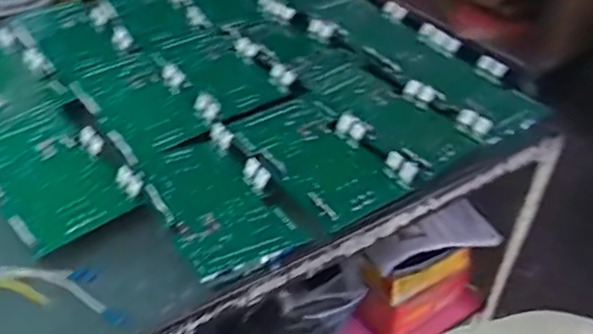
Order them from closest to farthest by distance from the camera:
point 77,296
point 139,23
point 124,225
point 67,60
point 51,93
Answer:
1. point 77,296
2. point 124,225
3. point 51,93
4. point 67,60
5. point 139,23

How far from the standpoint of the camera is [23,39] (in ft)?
3.06

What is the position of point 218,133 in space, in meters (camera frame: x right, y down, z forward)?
(-0.102, -0.044, 0.756)

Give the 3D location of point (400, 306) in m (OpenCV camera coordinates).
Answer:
(0.178, 0.239, 0.985)

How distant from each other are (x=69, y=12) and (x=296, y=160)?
0.58 metres

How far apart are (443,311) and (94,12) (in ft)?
2.65

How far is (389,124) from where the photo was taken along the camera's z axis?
866 millimetres

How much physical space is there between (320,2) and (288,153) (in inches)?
26.10

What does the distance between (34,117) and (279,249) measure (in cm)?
42.1

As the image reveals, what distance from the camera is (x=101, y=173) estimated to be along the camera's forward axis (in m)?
0.69

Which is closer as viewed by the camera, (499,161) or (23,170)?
(23,170)

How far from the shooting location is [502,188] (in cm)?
88.3

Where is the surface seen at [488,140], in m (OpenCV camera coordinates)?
(0.268, -0.037, 0.804)

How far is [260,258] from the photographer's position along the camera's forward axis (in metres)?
0.58

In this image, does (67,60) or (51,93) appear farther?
(67,60)

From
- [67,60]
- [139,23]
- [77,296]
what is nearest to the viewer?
[77,296]

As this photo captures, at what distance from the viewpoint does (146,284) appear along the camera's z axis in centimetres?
62.1

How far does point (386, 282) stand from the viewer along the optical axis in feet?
3.19

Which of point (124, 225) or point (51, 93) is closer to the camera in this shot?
point (124, 225)

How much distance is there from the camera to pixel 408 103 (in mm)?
866

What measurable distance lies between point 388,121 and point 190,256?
1.358 feet

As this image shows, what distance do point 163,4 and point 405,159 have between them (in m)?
0.61

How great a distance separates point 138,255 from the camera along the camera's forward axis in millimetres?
651
